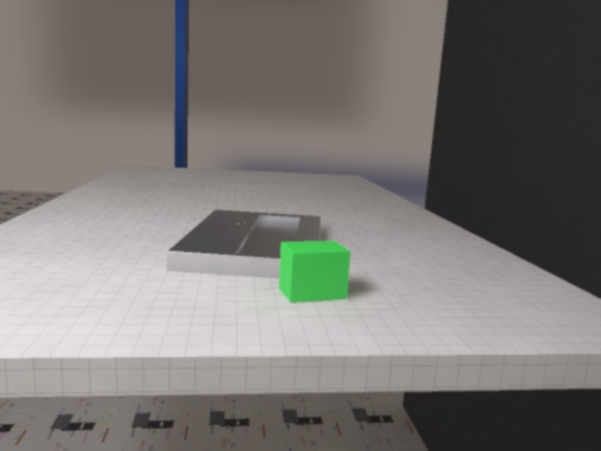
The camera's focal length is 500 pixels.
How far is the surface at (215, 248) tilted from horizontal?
1 degree
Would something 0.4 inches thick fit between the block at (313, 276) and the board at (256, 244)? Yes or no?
yes
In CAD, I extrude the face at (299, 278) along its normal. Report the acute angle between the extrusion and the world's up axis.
90 degrees
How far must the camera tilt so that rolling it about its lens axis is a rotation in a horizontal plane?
78 degrees
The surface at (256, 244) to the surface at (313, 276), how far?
5.3 inches
